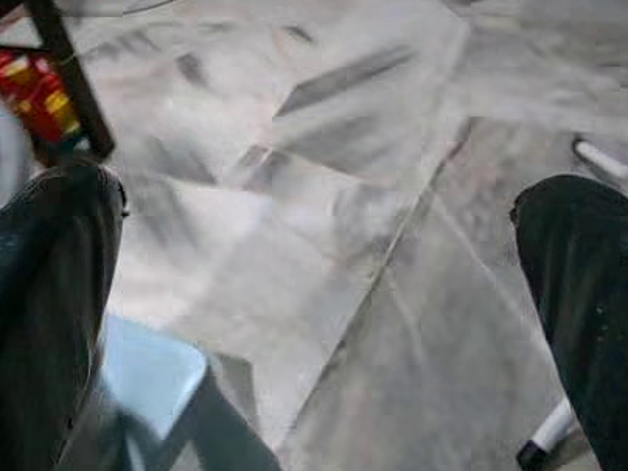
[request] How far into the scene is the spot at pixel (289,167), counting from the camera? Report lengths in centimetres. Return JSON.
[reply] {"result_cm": 116.8}
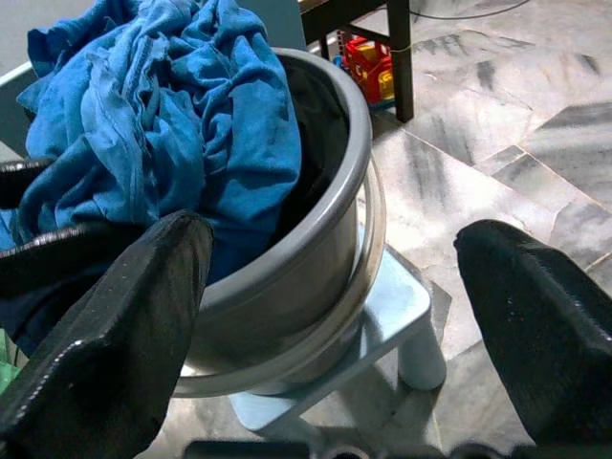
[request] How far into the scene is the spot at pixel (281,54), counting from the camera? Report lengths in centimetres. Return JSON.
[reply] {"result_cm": 38.7}
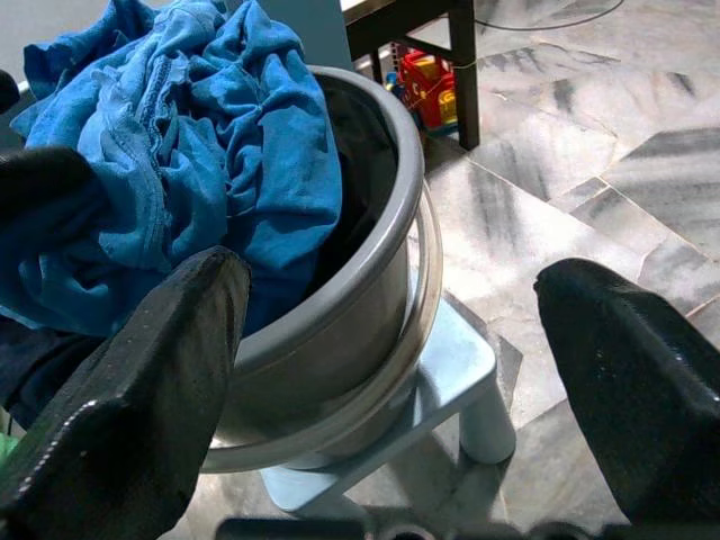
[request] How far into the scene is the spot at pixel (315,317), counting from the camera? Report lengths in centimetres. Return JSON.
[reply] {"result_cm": 23.9}
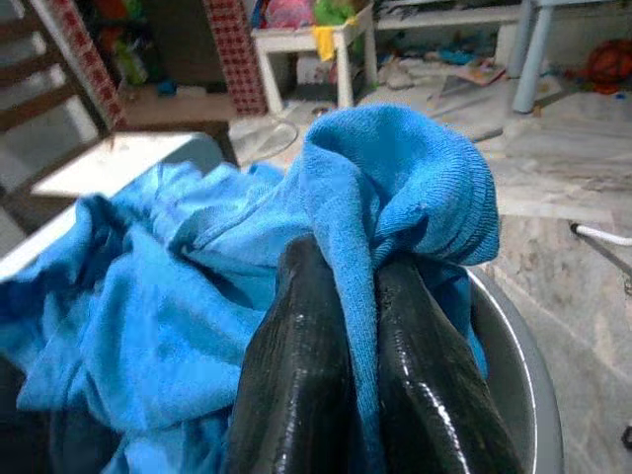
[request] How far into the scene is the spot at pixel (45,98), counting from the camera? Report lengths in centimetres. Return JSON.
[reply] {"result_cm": 97.8}
